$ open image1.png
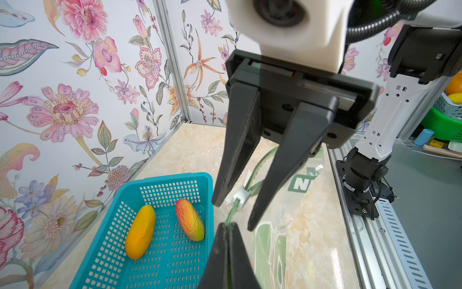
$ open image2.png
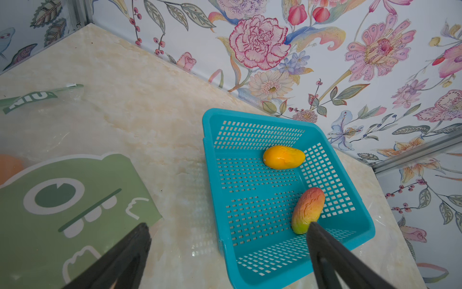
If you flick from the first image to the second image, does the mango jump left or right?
right
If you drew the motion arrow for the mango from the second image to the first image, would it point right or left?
left
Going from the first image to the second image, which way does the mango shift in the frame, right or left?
right
